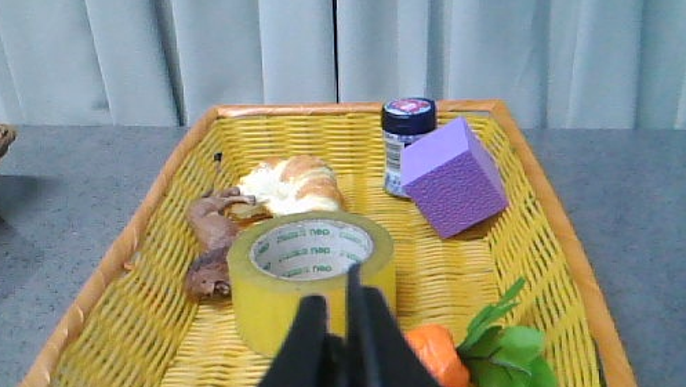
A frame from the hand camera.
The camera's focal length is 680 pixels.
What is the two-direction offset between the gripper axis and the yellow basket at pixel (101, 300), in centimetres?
Left: 13.7 cm / down: 14.6 cm.

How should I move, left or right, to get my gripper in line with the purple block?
Right.

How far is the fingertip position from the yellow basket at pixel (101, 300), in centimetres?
31.5 cm.

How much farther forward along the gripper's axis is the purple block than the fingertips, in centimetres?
37.6 cm.

